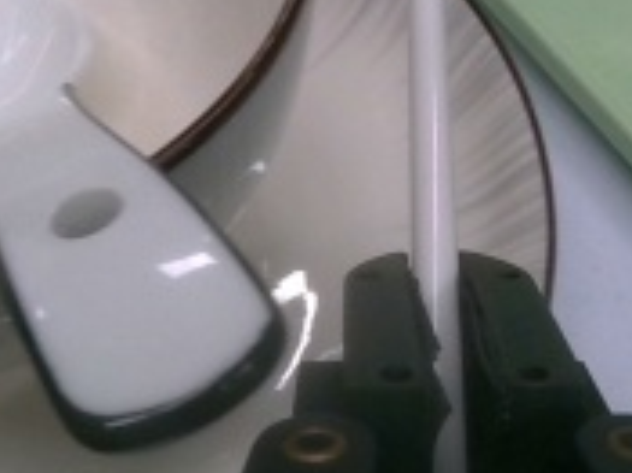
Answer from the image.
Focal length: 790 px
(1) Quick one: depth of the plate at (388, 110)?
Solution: 166 millimetres
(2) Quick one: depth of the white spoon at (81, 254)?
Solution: 63 millimetres
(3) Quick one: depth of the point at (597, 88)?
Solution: 186 millimetres
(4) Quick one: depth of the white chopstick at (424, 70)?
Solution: 123 millimetres
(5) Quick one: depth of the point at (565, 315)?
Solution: 160 millimetres
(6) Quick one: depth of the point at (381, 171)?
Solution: 162 millimetres
